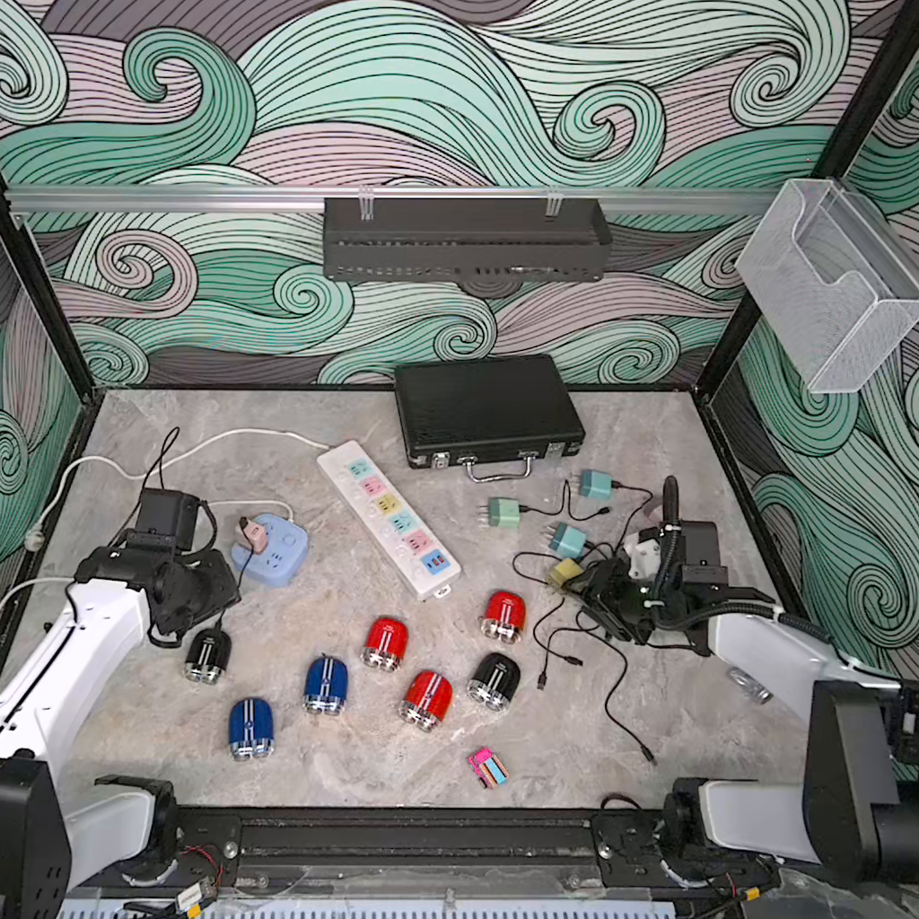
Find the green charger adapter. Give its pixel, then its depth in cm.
(503, 513), 103.4 cm
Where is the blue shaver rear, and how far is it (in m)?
(326, 677), 0.856 m
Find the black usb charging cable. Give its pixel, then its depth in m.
(566, 508), 1.056 m
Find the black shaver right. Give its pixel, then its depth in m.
(494, 681), 0.847 m
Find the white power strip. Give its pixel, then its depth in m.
(429, 565), 0.962 m
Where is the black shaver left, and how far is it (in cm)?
(208, 658), 87.1 cm
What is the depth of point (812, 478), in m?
1.00
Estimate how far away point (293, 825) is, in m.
0.78
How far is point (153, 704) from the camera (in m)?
0.86
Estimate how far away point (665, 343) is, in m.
1.22
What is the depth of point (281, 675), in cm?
88.5
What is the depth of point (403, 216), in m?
0.98
